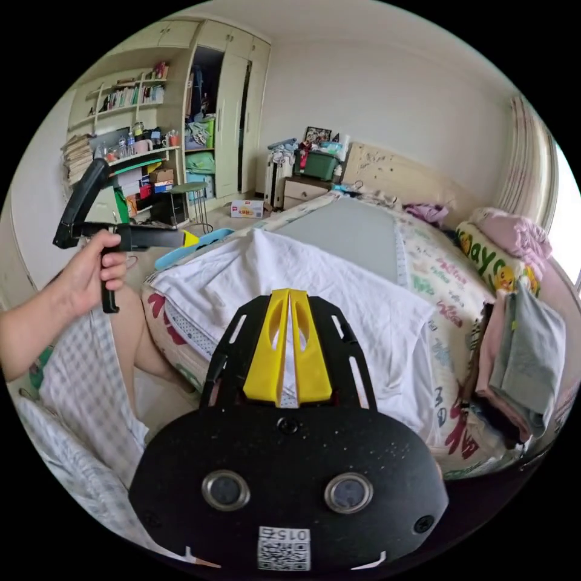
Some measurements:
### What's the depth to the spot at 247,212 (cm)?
226.0 centimeters from the camera.

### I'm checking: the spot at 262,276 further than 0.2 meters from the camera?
Yes.

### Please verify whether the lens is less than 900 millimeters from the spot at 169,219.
No.

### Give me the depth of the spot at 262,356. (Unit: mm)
73 millimeters or so.

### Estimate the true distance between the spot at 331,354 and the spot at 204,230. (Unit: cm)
It comes to 239.0 centimeters.

